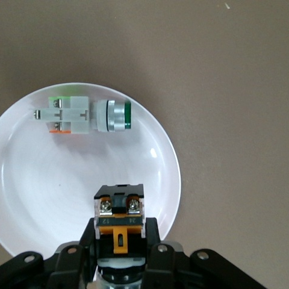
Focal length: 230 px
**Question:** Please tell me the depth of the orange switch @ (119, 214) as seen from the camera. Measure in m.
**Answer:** 0.124 m.

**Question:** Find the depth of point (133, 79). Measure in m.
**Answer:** 0.216 m.

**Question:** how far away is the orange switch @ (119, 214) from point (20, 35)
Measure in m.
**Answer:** 0.188 m.

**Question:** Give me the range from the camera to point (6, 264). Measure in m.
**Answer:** 0.104 m.

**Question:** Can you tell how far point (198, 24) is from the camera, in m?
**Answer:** 0.213 m.

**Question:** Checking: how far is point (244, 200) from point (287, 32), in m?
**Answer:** 0.163 m.

